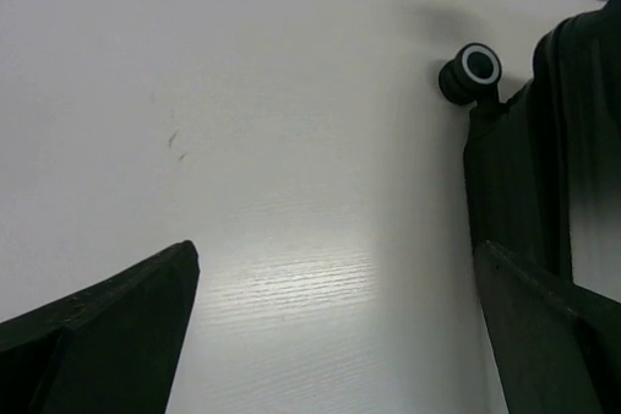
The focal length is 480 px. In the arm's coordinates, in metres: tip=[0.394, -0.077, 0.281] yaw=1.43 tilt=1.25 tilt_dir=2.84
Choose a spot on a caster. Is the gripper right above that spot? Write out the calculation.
Caster: at (469, 77)
Going straight down, the gripper lands at: (200, 318)
Gap right in the picture ~ 0.242 m
Gap up in the picture ~ 0.247 m
Picture right, in the arm's axes = (cos(yaw), sin(yaw)) = (cos(1.43), sin(1.43)) = (0.140, 0.990)
Picture up, in the arm's axes = (-sin(yaw), cos(yaw)) = (-0.990, 0.140)
Move = gap right * picture right + gap up * picture up = 0.242 * (0.140, 0.990) + 0.247 * (-0.990, 0.140) = (-0.211, 0.274) m
New position = tip + move = (0.394, -0.077) + (-0.211, 0.274) = (0.183, 0.197) m
Length of the move = sqrt((-0.211)**2 + 0.274**2) = 0.346 m
Lined up (within 0.02 m)? 0.346 >= 0.02, so no
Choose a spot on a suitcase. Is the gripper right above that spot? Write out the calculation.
Suitcase: at (605, 175)
Going straight down, the gripper lands at: (200, 318)
Gap right in the picture ~ 0.266 m
Gap up in the picture ~ 0.099 m
Picture right, in the arm's axes = (cos(yaw), sin(yaw)) = (cos(1.43), sin(1.43)) = (0.140, 0.990)
Picture up, in the arm's axes = (-sin(yaw), cos(yaw)) = (-0.990, 0.140)
Move = gap right * picture right + gap up * picture up = 0.266 * (0.140, 0.990) + 0.099 * (-0.990, 0.140) = (-0.061, 0.277) m
New position = tip + move = (0.394, -0.077) + (-0.061, 0.277) = (0.333, 0.200) m
Length of the move = sqrt((-0.061)**2 + 0.277**2) = 0.284 m
Lined up (within 0.02 m)? 0.284 >= 0.02, so no
